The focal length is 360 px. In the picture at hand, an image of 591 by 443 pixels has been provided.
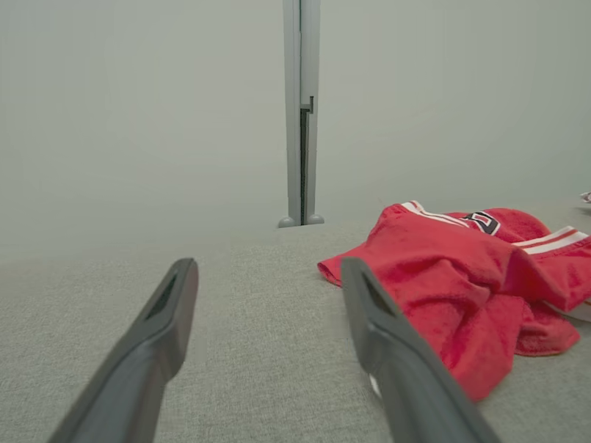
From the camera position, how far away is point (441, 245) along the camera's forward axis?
25.9cm

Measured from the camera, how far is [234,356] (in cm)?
25.9

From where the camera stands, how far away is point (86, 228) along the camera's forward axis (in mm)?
734

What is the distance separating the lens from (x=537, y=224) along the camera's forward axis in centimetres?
33.1

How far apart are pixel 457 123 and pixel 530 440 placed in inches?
30.03

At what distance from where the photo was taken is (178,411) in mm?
218

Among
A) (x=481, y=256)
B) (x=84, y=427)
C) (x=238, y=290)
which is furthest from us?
(x=238, y=290)

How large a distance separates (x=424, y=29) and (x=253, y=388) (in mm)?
770

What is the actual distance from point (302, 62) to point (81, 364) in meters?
0.658

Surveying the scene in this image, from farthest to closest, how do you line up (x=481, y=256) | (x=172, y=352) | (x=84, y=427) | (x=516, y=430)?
1. (x=481, y=256)
2. (x=516, y=430)
3. (x=172, y=352)
4. (x=84, y=427)

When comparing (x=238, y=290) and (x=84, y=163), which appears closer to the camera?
(x=238, y=290)

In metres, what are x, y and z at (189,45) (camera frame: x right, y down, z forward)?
(-0.194, -0.323, 0.660)

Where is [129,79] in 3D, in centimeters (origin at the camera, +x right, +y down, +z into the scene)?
(-30.6, -26.2, 65.5)

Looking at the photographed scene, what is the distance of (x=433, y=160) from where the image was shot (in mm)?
867

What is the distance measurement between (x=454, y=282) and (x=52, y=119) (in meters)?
0.725

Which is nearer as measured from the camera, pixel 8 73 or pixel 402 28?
pixel 8 73

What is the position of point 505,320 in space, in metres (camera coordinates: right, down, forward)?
(0.145, 0.069, 0.250)

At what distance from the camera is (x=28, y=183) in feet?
2.205

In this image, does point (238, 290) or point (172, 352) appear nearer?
point (172, 352)

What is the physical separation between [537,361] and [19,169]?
83.6 centimetres

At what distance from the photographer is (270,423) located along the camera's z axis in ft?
0.695

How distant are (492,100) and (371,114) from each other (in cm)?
29.1

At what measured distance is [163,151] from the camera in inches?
28.20
